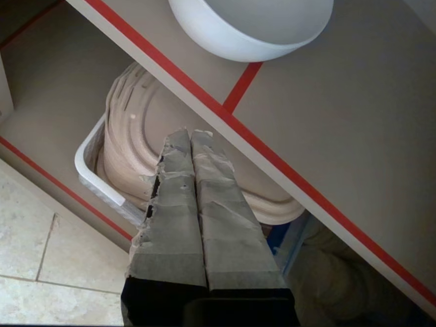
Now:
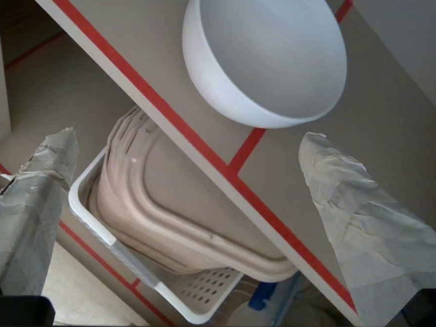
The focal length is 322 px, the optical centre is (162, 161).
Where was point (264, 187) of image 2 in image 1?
[260, 125]
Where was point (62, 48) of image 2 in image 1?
[54, 21]
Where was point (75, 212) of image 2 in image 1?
[82, 176]
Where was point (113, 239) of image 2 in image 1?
[122, 199]
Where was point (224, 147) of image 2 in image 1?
[217, 88]
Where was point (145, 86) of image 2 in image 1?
[133, 33]
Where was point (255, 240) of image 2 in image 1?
[259, 185]
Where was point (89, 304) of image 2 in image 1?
[108, 268]
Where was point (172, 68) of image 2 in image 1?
[159, 13]
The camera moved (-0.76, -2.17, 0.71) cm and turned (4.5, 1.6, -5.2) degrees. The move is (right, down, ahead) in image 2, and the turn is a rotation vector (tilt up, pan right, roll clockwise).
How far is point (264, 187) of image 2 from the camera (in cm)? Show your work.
Same point in image 1: (260, 125)
Lens distortion: small
With the camera's turn undone = (260, 125) rotated by (-4.5, -1.6, 5.2) degrees = (252, 159)
Disparity in y = 159 − 187 = -28 px
Pixels from centre = 159 − 161 = -2 px
Depth = (focal length × move down − pixels from centre × move ahead) ÷ disparity = (322 × (-2.17) − (-2) × 0.71) ÷ (-28) = (-698.74 − (-1.42)) ÷ (-28) = -697.32 ÷ (-28) = 24.9 cm
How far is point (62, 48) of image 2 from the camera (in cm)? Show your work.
Same point in image 1: (54, 21)
Lens distortion: small
With the camera's turn undone = (54, 21) rotated by (-4.5, -1.6, 5.2) degrees = (59, 40)
Disparity in y = 40 − 48 = -8 px, too small to triangulate
Estimated depth ≈ 65.8 cm
